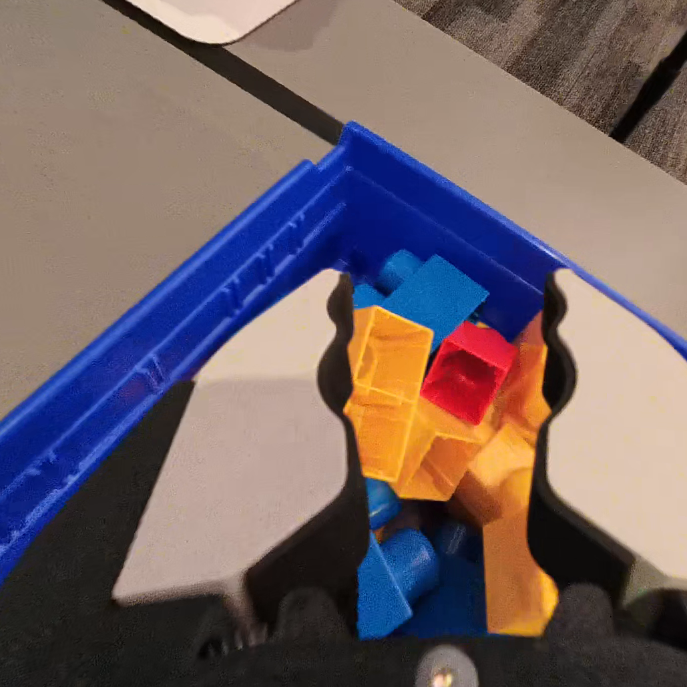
### Is pixel [48, 278] farther from the camera than pixel [531, 367], or is it the other way around?
pixel [48, 278]

### If you measured straight from pixel [531, 367] to pixel [565, 183] with a ruler, what would you get? No need to be exact.
~0.24 m

### From the camera's viewpoint, is pixel [436, 312] closer in than pixel [635, 441]?
no

### Guess how far pixel [565, 183] is from the lens. No need to be exact.
~0.40 m

### Looking at this photo, what's the depth of pixel [614, 270]? No need to be exact.
~0.37 m

### How far is pixel [685, 397] from where the picture was taken? No need to be exact.
~0.08 m

### Distance of pixel [685, 397] relative to pixel [436, 312]? No need to be exact.
~0.19 m

